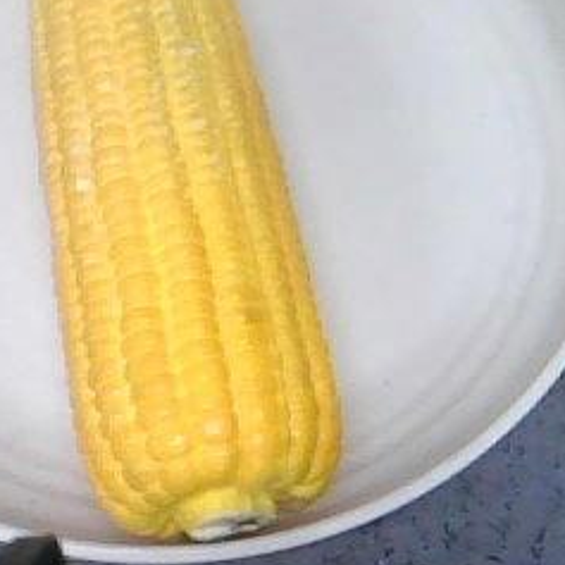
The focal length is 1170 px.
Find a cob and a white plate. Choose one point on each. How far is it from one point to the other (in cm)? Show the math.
Cob: at (203, 394), depth: about 20.0 cm
White plate: at (442, 70), depth: about 28.4 cm
Gap across the image: about 8.7 cm
Depth gap = 28.4 - 20.0 = 8.4 cm
Straight-line distance = sqrt(gap across the image^2 + depth gap^2) = sqrt(8.7^2 + 8.4^2) = 12.1 cm
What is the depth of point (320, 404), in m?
0.214
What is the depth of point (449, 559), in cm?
24.0
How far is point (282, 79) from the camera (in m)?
0.283
